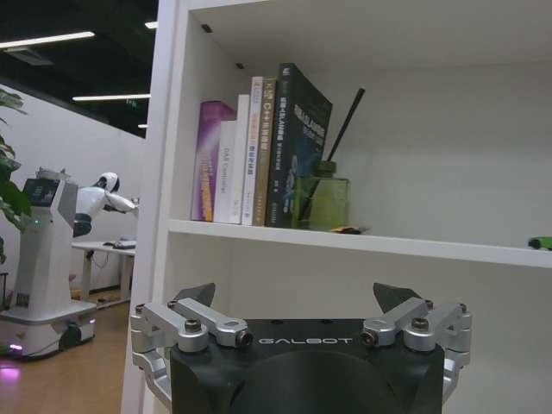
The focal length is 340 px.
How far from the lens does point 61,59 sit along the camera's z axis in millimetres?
5880

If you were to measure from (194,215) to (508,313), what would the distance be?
559mm

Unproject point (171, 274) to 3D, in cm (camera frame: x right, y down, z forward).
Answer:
(-16.3, 9.8, 52.4)

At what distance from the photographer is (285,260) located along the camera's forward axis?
2.271 feet

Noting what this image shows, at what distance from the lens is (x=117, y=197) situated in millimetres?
2843

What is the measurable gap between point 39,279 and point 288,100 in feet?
8.28

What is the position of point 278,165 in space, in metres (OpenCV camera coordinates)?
(0.003, -0.070, 0.515)

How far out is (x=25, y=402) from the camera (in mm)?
1826

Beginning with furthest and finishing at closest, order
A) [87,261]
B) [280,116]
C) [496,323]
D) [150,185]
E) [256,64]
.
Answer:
1. [87,261]
2. [150,185]
3. [256,64]
4. [496,323]
5. [280,116]

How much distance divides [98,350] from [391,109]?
2.71m

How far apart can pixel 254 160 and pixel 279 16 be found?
0.731ft

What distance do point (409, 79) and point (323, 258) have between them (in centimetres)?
37.9

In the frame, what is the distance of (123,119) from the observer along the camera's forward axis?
6202 mm

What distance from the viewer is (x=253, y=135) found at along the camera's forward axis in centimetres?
53.0

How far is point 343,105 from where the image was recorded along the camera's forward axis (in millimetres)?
675

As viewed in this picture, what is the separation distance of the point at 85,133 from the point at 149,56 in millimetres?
1672

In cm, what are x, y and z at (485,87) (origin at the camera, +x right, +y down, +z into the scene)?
(37.3, -22.2, 60.0)

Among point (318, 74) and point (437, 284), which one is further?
point (318, 74)

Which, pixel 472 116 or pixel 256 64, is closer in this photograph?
pixel 472 116

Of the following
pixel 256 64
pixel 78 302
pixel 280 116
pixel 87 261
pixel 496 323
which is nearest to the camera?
pixel 280 116

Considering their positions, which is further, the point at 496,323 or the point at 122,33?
the point at 122,33

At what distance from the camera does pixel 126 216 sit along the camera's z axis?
429.8 centimetres

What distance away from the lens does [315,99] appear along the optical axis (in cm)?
60.1
